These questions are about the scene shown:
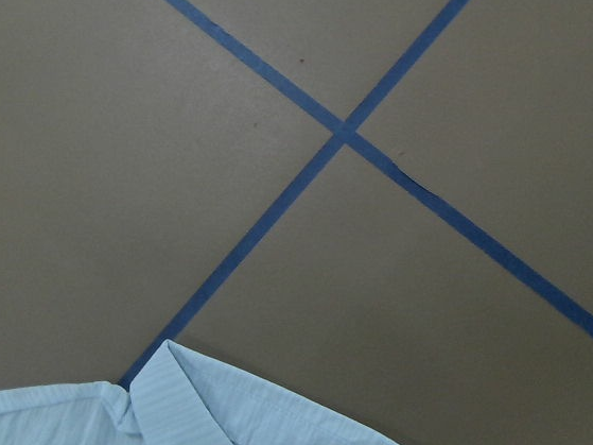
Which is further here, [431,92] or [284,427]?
[431,92]

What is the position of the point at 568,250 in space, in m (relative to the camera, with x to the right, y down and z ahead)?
(0.155, 0.016, 0.280)

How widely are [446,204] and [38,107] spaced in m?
0.305

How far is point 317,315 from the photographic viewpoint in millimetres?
301

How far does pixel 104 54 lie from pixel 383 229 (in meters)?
0.246

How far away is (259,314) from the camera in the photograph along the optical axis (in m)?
0.307

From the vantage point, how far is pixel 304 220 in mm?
314

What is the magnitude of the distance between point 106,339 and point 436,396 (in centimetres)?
21.0

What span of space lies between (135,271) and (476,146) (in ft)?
0.768

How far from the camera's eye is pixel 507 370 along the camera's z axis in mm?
274

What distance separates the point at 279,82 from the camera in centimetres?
33.6

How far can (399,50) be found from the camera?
32.4cm

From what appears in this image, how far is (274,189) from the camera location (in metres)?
0.322

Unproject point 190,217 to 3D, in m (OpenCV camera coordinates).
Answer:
(-0.071, -0.004, 0.329)

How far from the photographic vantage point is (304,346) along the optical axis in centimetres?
29.8

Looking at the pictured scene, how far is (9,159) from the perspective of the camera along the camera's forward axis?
36.5 cm

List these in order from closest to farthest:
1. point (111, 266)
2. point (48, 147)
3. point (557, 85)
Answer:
1. point (557, 85)
2. point (111, 266)
3. point (48, 147)

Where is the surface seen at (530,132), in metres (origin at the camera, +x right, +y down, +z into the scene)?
(0.142, -0.055, 0.298)

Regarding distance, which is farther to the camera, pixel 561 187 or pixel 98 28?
pixel 98 28

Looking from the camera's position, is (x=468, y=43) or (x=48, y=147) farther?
(x=48, y=147)

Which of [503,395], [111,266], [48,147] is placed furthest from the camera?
[48,147]

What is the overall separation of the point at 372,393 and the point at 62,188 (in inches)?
10.01

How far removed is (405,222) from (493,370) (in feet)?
0.320
